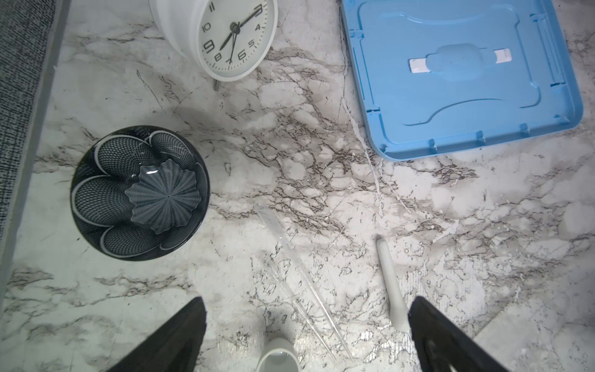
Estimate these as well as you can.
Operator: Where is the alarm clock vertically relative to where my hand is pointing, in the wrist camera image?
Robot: Up 12.6 cm
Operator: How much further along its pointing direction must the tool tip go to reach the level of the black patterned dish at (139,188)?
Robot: ~14.0 cm
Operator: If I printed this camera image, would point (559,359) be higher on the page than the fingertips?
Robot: No
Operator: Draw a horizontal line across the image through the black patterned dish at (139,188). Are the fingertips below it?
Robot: Yes
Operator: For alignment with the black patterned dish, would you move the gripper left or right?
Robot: Left
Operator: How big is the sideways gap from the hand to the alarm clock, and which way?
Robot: Left 8.0 cm
